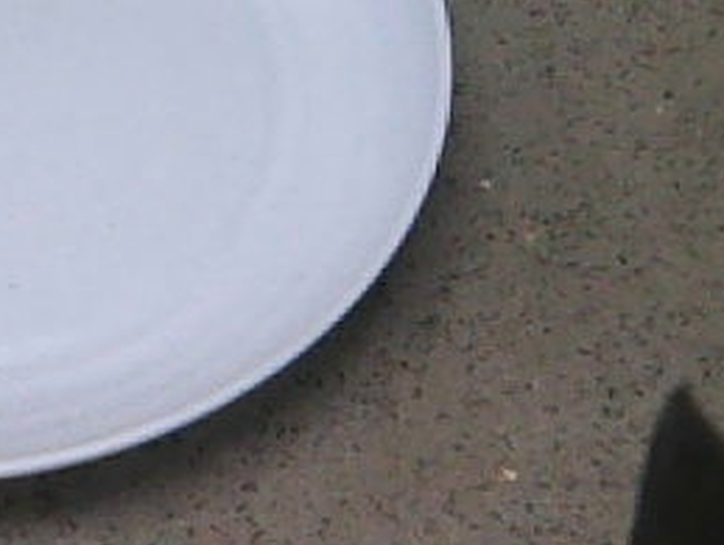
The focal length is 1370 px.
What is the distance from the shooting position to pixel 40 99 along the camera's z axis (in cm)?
32.4

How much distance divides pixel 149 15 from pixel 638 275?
0.134 metres

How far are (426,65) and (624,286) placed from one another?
0.069m

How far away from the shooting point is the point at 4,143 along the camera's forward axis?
0.315 metres

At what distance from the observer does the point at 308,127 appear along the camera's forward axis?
1.065 ft

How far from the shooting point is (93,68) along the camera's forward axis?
0.332 m

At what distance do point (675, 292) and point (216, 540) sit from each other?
12.4cm

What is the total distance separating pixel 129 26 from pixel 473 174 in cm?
9.3

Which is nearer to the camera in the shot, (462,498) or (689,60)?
(462,498)

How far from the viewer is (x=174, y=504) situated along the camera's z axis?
279mm

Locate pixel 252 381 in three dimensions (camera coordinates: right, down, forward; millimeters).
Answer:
(-20, 20, 259)

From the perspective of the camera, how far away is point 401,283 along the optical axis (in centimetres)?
31.7

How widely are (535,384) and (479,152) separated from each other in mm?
63

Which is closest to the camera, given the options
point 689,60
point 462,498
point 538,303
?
point 462,498

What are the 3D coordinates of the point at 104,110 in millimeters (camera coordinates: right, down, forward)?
(-62, -39, 325)

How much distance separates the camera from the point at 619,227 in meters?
0.336

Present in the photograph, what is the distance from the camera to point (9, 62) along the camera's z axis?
1.079ft

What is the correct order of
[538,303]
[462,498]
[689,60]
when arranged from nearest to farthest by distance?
[462,498] < [538,303] < [689,60]

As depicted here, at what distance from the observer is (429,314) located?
1.030ft

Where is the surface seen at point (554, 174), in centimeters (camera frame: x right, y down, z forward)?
(4.6, -2.4, 34.1)

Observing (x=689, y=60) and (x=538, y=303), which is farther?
(x=689, y=60)

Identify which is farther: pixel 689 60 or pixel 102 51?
pixel 689 60
